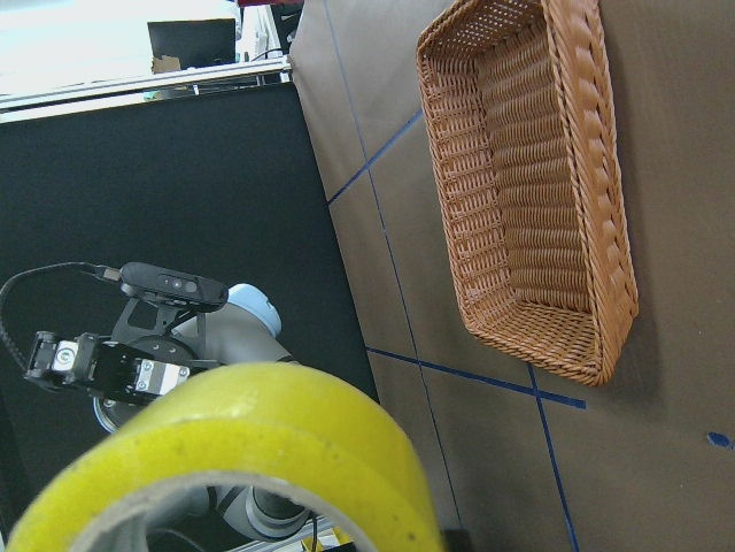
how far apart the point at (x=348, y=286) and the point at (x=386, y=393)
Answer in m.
Around 0.300m.

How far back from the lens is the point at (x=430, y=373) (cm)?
Somewhere near 99.2cm.

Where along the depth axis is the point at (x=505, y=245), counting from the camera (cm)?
Estimated at 61.3cm.

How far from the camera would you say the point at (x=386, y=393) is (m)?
It's roughly 1.333m from the lens.

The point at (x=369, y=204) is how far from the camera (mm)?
That's 1085mm.

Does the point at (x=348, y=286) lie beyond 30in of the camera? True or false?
True.

